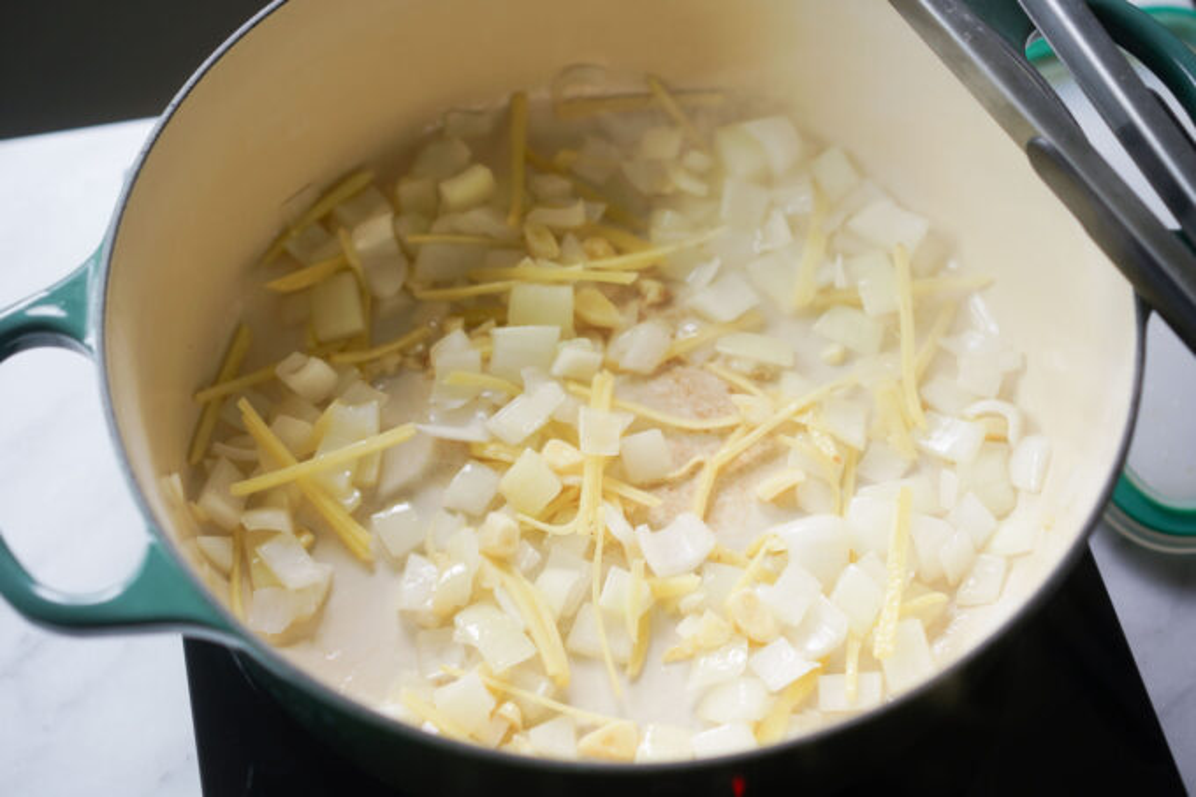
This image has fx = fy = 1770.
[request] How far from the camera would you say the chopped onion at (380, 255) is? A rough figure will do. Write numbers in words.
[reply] Forty-two centimetres
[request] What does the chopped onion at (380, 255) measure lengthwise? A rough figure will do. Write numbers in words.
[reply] Two centimetres
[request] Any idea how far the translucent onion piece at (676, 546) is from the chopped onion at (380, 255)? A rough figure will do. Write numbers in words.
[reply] Ten centimetres
